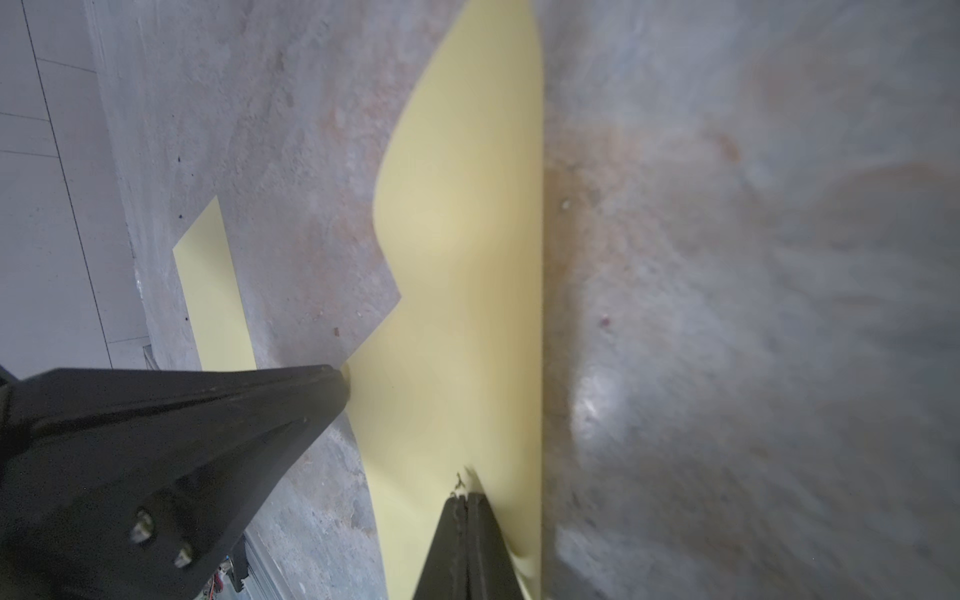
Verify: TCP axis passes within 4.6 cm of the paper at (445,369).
Yes
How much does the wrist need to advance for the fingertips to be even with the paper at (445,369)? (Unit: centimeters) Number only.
1.8
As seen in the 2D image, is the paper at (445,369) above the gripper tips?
Yes
